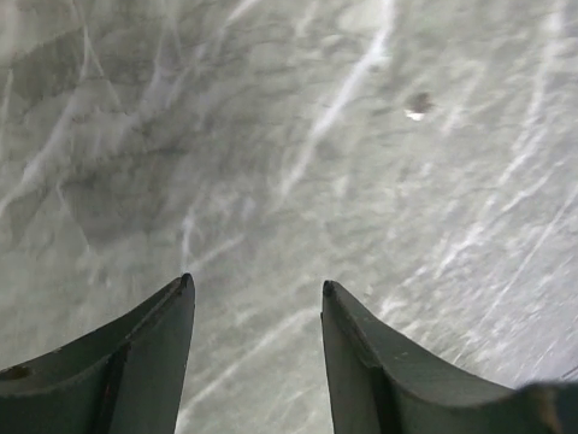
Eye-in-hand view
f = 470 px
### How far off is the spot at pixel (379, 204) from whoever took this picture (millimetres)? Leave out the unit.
229

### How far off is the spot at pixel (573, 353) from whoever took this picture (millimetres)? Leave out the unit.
631

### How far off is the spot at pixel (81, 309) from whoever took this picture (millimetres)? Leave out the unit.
165

